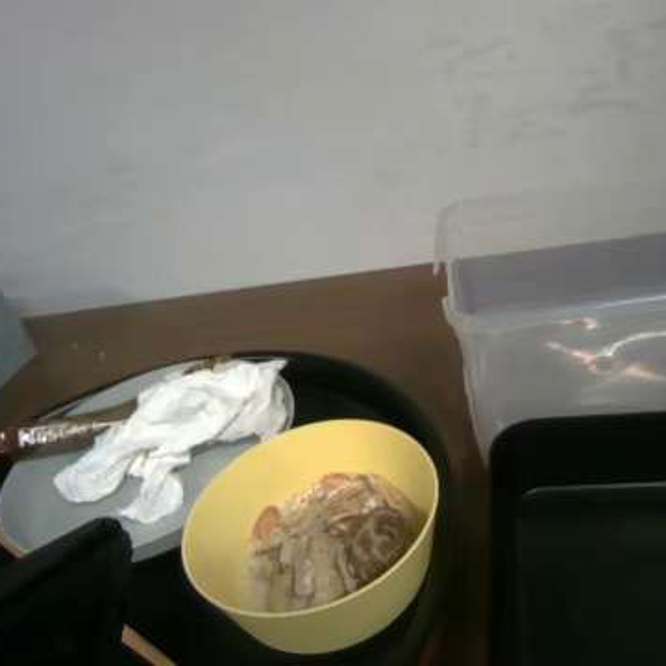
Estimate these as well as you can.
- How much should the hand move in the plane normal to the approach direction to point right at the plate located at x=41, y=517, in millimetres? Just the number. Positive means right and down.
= -224, 178
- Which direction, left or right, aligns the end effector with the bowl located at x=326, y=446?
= left
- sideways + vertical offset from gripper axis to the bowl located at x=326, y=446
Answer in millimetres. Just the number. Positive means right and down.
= -49, 124
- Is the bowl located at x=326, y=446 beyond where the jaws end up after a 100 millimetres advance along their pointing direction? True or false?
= true
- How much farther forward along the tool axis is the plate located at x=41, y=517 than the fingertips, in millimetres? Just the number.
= 205
